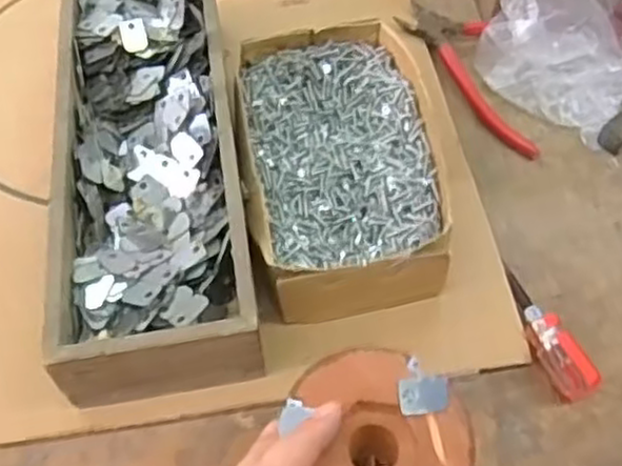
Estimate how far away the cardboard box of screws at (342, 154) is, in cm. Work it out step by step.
Edge pixels: (342, 27), (342, 318)
Actual span ≈ 17.5 cm
Apparent span = 318 − 27 = 291 px
Focal length ≈ 750 px
Depth = focal length × actual span ÷ apparent span = 750 × 17.5 ÷ 291 = 45.1 cm
